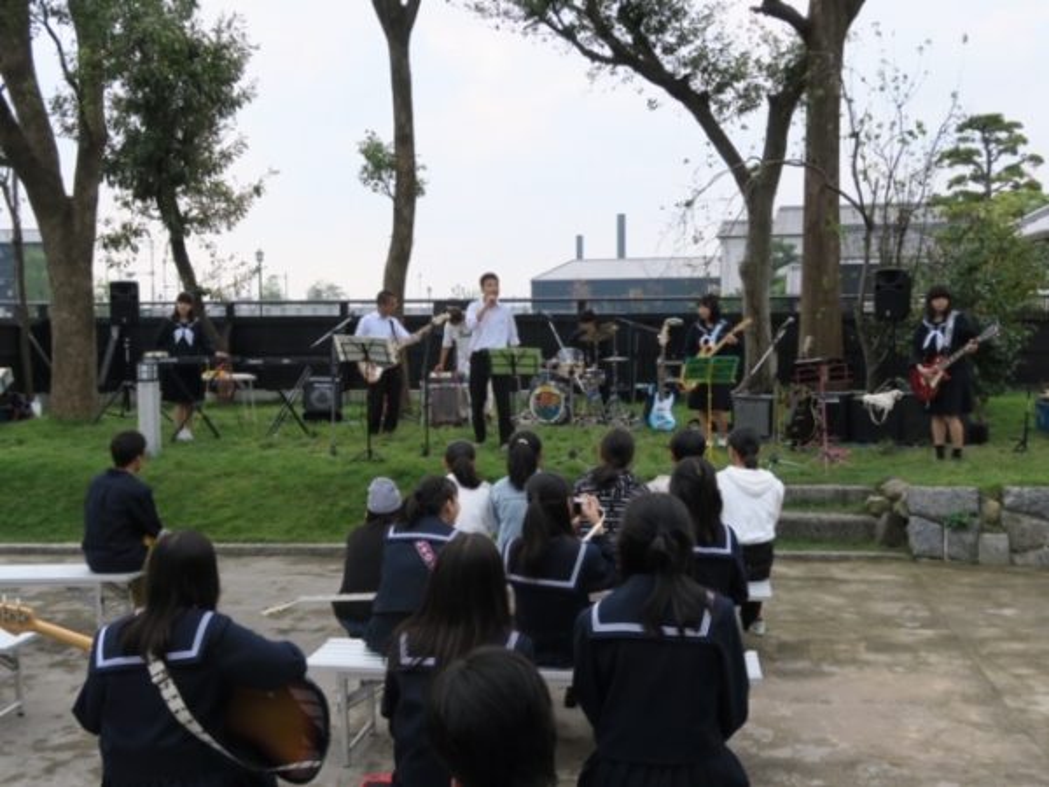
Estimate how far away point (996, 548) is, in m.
8.875
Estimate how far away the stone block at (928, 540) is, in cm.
898.4
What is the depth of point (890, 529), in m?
9.234
